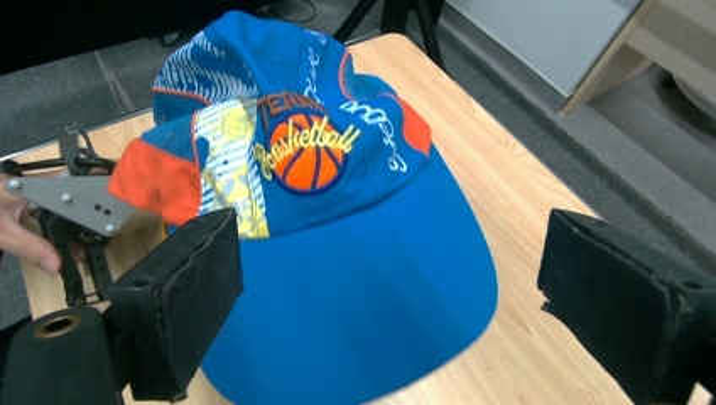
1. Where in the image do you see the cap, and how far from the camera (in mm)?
(x=338, y=228), 159 millimetres
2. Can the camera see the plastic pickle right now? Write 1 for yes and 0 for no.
0
